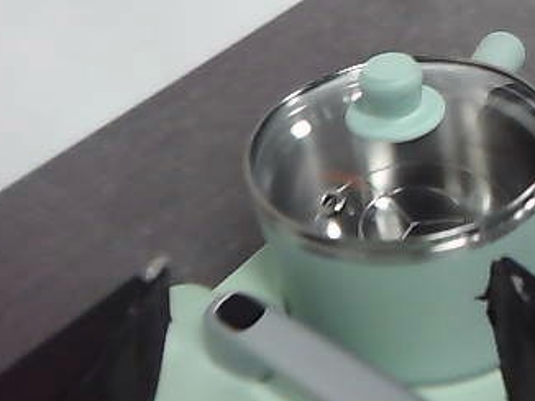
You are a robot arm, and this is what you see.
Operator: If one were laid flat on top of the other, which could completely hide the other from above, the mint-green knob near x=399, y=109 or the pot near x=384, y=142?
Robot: The pot
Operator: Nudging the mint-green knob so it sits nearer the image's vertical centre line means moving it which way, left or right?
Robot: Left
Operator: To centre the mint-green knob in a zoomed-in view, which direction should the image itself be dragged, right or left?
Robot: Left
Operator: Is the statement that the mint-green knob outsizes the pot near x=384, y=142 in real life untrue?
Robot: Yes
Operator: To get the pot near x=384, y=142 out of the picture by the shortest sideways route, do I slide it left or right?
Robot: Right
